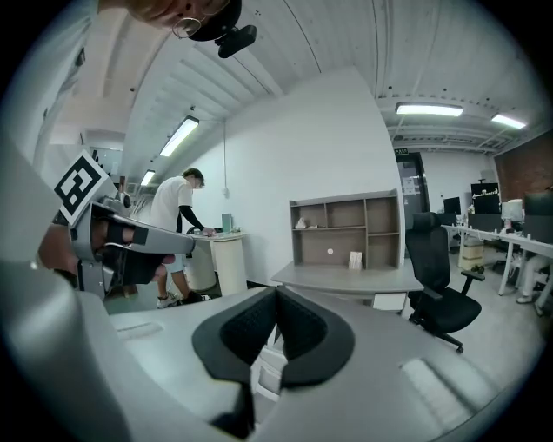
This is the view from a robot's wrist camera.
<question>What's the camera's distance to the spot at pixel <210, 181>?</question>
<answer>1.97 m.</answer>
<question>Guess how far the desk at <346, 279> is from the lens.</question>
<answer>0.80 m.</answer>
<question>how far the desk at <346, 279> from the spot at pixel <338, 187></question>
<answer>0.76 m.</answer>
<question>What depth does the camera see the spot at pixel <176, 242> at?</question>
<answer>0.13 m.</answer>
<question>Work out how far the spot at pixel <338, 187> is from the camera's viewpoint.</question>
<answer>1.09 m.</answer>
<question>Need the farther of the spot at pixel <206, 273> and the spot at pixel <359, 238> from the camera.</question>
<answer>The spot at pixel <206, 273>.</answer>
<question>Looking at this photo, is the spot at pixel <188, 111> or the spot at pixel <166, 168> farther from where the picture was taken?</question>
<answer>The spot at pixel <166, 168>.</answer>
